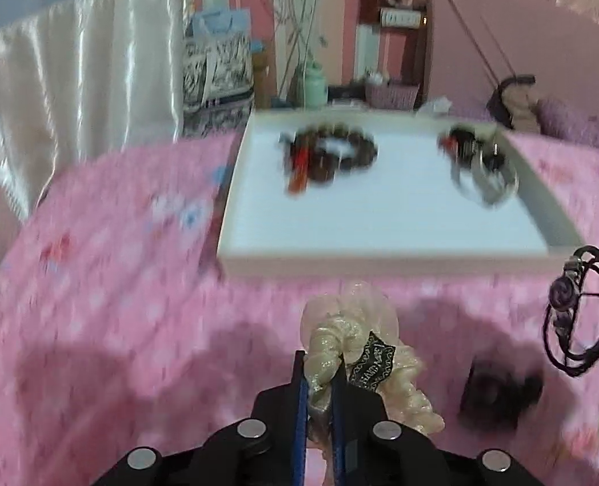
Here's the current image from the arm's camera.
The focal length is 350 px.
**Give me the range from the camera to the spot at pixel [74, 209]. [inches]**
13.6 inches

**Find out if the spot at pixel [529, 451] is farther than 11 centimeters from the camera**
yes

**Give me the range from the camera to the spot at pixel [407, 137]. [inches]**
17.0 inches

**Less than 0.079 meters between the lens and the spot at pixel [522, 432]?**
no

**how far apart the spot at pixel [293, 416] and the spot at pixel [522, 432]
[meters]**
0.200 meters

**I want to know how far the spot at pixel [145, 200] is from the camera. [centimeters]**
34.2 centimeters

